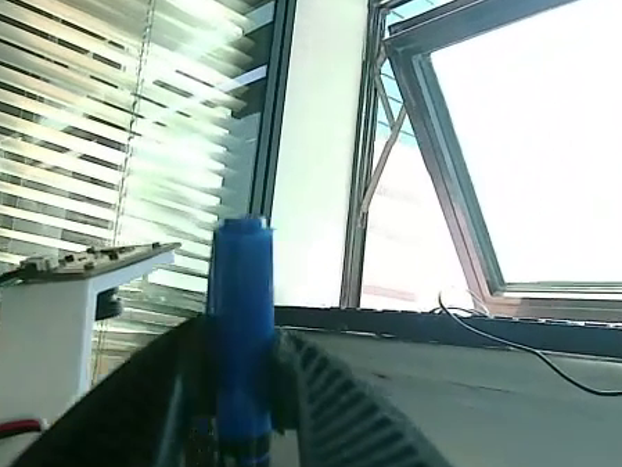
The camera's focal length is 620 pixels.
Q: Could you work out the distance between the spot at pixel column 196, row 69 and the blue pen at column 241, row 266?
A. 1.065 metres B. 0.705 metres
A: B. 0.705 metres
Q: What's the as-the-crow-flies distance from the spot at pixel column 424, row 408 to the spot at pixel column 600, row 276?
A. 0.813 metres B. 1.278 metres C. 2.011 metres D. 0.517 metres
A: D. 0.517 metres
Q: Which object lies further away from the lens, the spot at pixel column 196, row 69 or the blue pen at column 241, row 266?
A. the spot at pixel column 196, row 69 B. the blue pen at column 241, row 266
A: A. the spot at pixel column 196, row 69
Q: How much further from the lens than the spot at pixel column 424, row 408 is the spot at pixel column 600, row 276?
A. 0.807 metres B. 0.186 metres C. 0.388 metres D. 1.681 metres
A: C. 0.388 metres
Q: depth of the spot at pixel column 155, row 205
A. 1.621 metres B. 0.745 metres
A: B. 0.745 metres
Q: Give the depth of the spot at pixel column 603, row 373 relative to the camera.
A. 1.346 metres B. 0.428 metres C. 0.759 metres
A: B. 0.428 metres
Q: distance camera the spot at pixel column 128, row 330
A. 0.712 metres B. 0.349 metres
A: A. 0.712 metres
